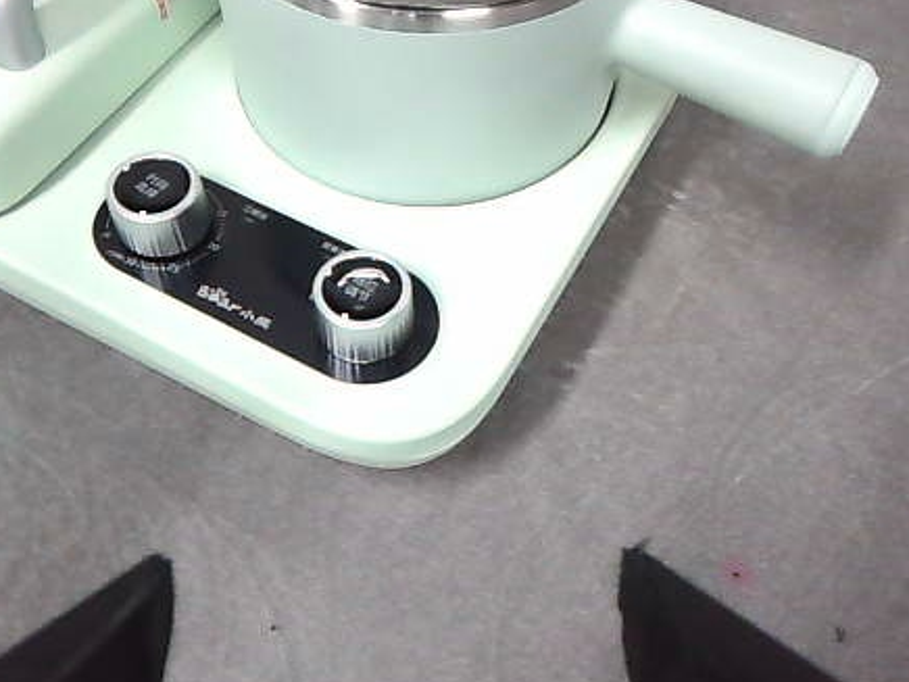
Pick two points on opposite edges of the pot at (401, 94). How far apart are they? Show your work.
Real span ~ 18.6 cm
Opposite edges: (228, 32), (778, 32)
Span in pixels = 778 - 228 = 550 px
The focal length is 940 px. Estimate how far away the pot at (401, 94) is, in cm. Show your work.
Depth = focal length * real span / span in pixels = 940 * 18.6 / 550 = 31.8 cm
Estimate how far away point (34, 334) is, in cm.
38.5
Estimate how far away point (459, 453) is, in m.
0.357
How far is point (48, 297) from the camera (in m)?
0.339
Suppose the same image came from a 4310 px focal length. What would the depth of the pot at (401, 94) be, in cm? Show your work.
Depth = focal length * real span / span in pixels = 4310 * 18.6 / 550 = 145.8 cm
